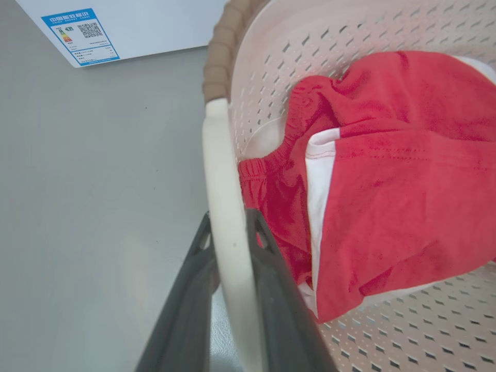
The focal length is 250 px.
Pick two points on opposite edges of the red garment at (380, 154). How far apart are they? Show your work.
Actual size ≈ 15.8 cm
Opposite edges: (354, 62), (418, 285)
Apparent size = sqrt((418 - 354)^2 + (285 - 62)^2) = 232 px
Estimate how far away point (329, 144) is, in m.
0.159
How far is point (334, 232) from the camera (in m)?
0.159
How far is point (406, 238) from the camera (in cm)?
15.5
